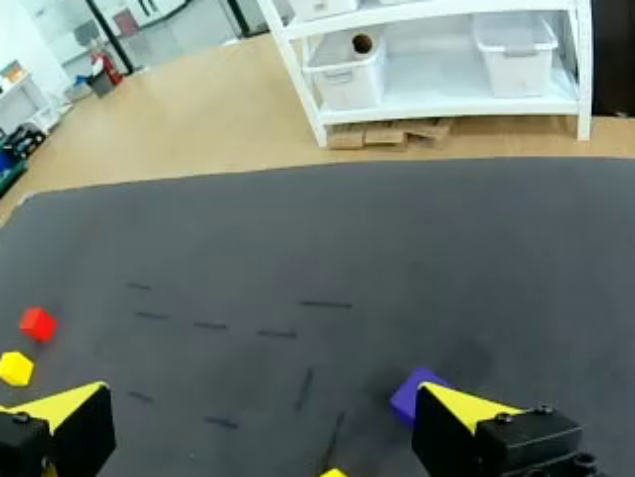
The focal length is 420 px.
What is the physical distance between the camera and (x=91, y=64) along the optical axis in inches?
134.66

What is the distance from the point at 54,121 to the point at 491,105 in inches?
149.16

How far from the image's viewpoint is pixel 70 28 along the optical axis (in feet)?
10.447

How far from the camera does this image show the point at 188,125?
236.1cm

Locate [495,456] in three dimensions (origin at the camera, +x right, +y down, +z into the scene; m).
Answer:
(0.035, 0.041, 0.067)

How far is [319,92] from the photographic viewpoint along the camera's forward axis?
1651mm

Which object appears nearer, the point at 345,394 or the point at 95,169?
the point at 345,394

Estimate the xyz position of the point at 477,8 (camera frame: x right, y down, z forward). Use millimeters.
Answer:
(521, -719, 1111)

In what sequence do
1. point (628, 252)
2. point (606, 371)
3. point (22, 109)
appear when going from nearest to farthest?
point (606, 371) → point (628, 252) → point (22, 109)

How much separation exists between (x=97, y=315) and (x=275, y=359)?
23.7 centimetres

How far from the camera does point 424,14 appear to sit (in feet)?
3.896

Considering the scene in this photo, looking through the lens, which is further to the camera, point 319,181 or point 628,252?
point 319,181

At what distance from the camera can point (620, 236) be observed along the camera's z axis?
0.941 ft

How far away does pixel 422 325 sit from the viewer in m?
0.301

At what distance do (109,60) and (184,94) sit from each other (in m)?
1.352

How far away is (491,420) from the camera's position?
0.256 ft

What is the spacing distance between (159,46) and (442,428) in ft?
13.061

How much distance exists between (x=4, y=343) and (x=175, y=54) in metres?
3.585

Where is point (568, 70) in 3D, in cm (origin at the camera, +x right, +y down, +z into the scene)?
(103.5, -67.5, 137.8)

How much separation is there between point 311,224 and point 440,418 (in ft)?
1.064

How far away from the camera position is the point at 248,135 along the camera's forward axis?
2.049m

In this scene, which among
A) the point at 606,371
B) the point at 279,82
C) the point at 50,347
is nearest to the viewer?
the point at 606,371

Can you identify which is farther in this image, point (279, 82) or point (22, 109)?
point (22, 109)
